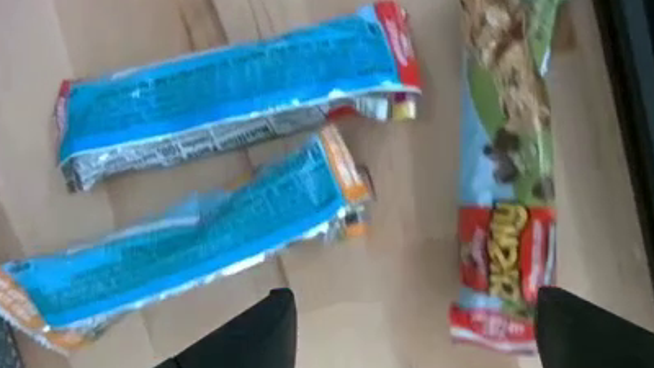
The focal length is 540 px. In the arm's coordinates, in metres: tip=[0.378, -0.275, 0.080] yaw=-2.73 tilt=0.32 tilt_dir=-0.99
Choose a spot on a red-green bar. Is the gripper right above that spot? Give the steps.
Red-green bar: at (507, 138)
Going straight down, the gripper lands at: (419, 267)
Error right in the picture ≈ 0.026 m
Error up in the picture ≈ 0.043 m
Picture right, in the arm's axes = (cos(yaw), sin(yaw)) = (cos(-2.73), sin(-2.73)) = (-0.916, -0.400)
Picture up, in the arm's axes = (-sin(yaw), cos(yaw)) = (0.400, -0.916)
Move = error right * picture right + error up * picture up = 0.026 * (-0.916, -0.400) + 0.043 * (0.400, -0.916) = (-0.007, -0.050) m
New position = tip + move = (0.378, -0.275) + (-0.007, -0.050) = (0.371, -0.325) m
Distance to move = sqrt((-0.007)^2 + (-0.050)^2) = 0.050 m
Lined up (within 0.02 m)? 0.050 >= 0.02, so no
